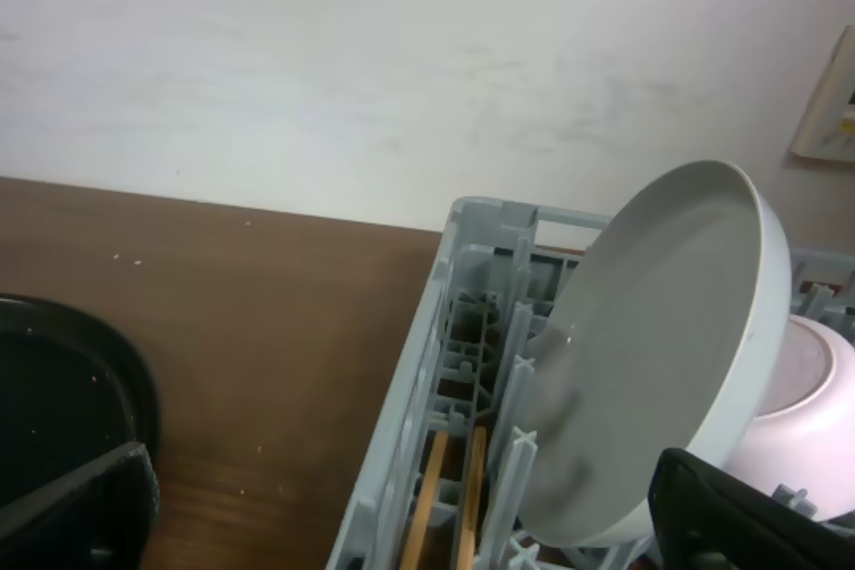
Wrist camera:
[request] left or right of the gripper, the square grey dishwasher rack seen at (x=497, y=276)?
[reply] Right.
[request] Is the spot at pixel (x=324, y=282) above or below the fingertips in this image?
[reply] Above.
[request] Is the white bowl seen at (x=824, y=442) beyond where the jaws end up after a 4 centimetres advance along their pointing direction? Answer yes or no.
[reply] Yes.
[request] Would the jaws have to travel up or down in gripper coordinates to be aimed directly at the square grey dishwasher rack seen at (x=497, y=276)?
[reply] Down.
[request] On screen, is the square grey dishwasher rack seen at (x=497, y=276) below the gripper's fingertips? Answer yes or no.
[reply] No.
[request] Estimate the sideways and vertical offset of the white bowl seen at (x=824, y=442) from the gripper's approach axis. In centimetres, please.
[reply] Right by 18.7 centimetres and down by 8.4 centimetres.
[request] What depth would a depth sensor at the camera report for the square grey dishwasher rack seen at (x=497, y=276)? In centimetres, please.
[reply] 46.0 centimetres.
